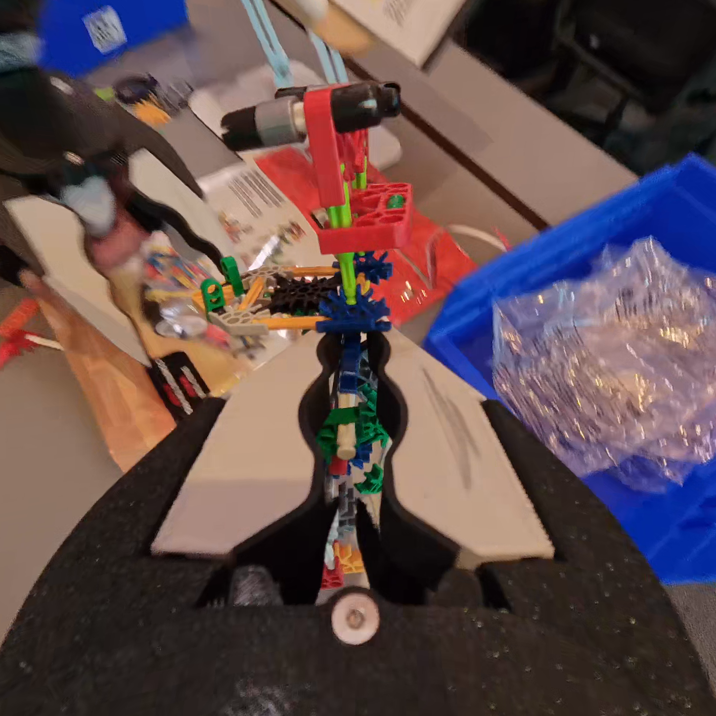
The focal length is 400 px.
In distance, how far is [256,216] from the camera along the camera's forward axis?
40.7 cm

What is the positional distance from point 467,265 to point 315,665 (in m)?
0.393

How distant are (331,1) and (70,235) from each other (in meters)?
0.245

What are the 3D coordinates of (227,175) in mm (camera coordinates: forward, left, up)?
(433, 141, 197)

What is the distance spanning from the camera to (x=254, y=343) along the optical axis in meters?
0.343

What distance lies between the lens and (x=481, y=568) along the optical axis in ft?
0.202

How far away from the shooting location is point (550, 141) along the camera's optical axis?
1.685 ft

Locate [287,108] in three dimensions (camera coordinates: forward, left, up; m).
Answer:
(0.095, 0.017, 0.059)

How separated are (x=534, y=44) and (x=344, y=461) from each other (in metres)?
2.351

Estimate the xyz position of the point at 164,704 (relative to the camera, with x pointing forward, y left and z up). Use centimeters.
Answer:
(4.3, 2.1, -3.8)

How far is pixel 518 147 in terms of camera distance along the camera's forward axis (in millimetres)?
504

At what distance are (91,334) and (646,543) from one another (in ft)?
1.424

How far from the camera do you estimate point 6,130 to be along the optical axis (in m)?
0.204

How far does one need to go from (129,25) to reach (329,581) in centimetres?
67.1

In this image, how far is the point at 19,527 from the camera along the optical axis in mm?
269

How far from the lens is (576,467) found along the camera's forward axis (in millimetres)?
290

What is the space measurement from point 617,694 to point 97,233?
0.311 m

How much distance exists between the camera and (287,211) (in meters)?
0.411
